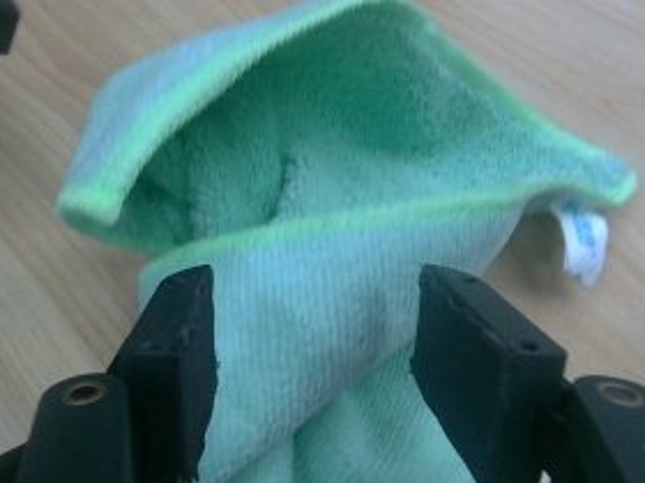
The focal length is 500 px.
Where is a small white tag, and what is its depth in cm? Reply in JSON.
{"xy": [581, 221], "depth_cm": 17.2}
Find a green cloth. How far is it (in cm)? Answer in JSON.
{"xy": [309, 157], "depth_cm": 18.4}
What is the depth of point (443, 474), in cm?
13.0
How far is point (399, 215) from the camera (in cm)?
13.4
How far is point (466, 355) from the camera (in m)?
0.082
